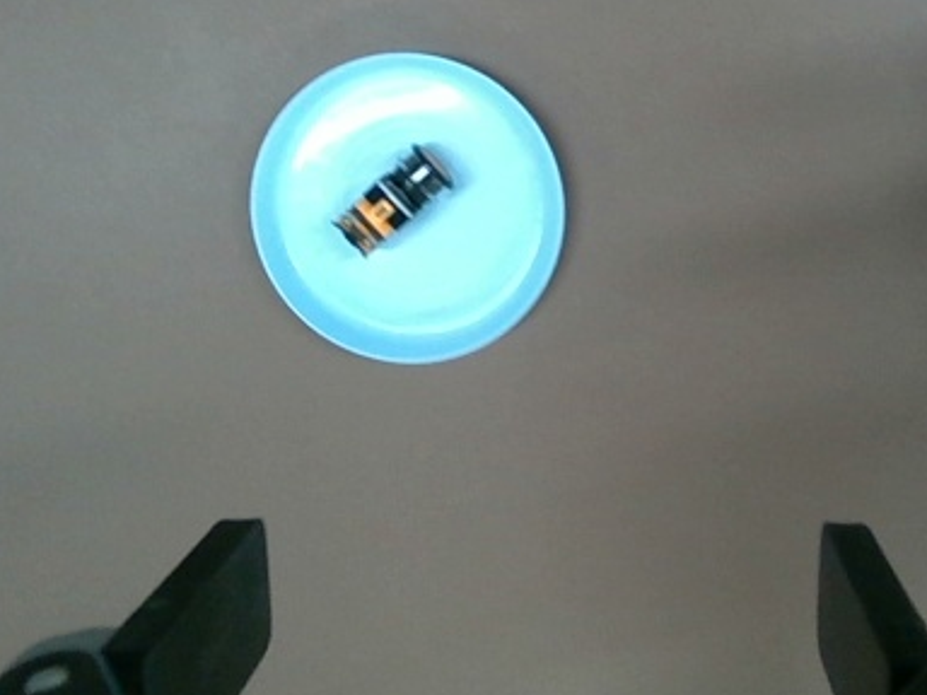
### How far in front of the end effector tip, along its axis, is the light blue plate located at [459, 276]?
40.7 cm in the pointing direction.

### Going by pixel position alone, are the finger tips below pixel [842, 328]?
Yes.

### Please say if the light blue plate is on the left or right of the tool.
Left for the light blue plate.

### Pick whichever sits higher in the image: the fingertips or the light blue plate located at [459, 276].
The light blue plate located at [459, 276] is higher in the image.

